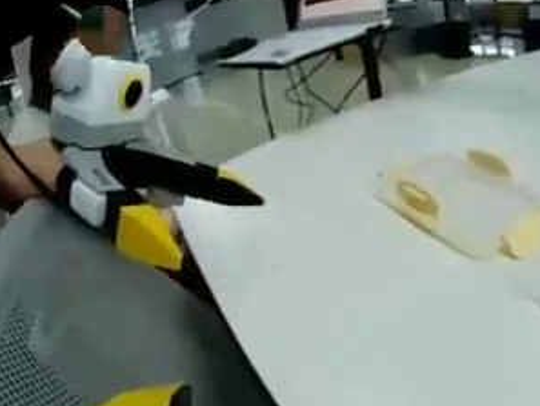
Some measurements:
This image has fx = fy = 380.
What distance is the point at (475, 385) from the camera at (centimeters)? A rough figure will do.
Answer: 18 cm
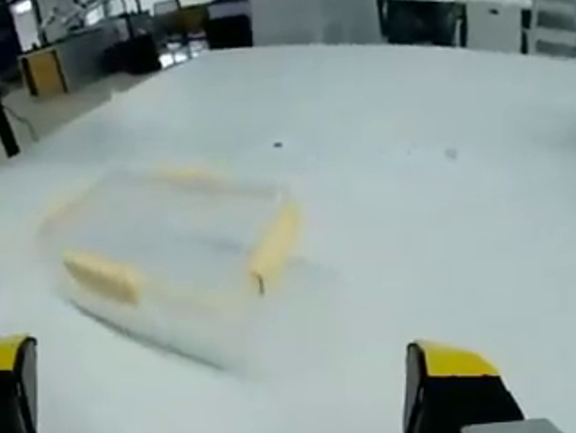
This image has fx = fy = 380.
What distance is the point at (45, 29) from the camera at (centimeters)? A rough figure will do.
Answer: 435 cm
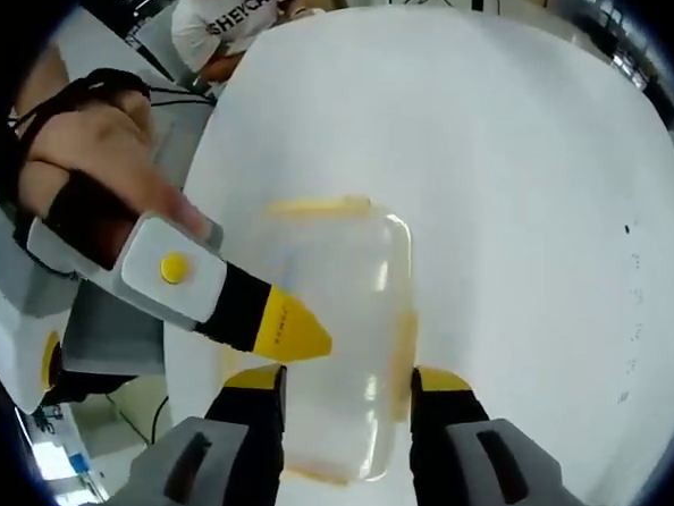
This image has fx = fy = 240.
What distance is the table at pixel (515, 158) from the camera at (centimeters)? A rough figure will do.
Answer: 18 cm
